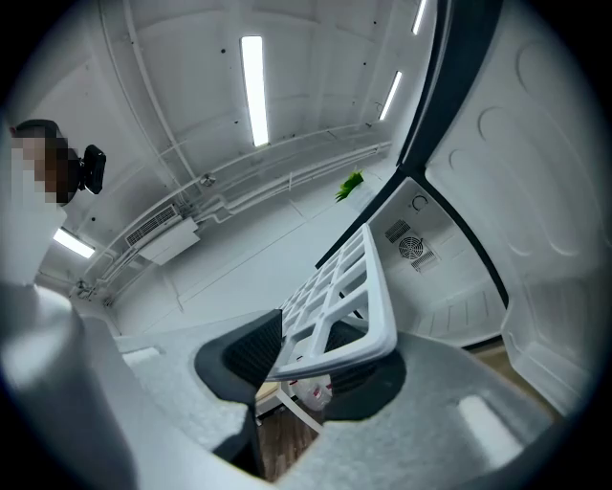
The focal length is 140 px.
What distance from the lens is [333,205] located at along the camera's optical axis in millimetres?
2806

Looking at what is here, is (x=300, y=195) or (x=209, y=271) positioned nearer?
(x=209, y=271)

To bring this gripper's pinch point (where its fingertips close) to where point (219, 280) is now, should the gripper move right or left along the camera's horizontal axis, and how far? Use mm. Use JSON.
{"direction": "left", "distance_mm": 1326}

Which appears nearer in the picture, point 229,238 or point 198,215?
point 198,215

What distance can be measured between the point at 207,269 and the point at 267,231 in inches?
46.67

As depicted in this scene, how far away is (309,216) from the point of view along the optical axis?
2633 mm

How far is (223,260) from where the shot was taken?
2.135 metres

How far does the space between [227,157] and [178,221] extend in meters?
1.340

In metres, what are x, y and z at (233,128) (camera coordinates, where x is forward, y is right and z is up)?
(1.798, -1.129, 1.761)

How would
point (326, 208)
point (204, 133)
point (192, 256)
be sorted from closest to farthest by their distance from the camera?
point (204, 133), point (192, 256), point (326, 208)

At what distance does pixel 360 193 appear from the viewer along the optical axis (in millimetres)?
476

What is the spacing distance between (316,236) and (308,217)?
407 mm

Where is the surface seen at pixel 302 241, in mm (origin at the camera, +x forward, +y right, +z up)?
(2421, -52, -14)

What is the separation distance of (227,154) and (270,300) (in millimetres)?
2480

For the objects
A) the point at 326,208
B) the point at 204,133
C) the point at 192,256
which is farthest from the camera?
the point at 326,208

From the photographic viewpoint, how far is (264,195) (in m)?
2.214

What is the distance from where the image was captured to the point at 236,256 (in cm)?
219.4

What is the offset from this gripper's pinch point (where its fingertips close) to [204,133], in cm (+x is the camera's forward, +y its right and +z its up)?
(144.8, -146.8, 161.3)

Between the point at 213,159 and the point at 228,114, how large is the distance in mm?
758

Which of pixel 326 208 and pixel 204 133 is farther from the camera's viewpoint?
pixel 326 208

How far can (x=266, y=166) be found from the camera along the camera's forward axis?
236.7cm

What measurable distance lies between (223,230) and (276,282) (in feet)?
4.379

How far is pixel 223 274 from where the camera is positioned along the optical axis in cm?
205.1

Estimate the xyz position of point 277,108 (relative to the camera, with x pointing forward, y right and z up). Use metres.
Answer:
(2.008, -0.494, 2.339)

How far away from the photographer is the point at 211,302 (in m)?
1.854

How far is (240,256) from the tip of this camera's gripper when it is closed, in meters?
2.345

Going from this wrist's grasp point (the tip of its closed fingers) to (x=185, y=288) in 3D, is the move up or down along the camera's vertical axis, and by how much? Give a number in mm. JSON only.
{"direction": "down", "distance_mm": 715}
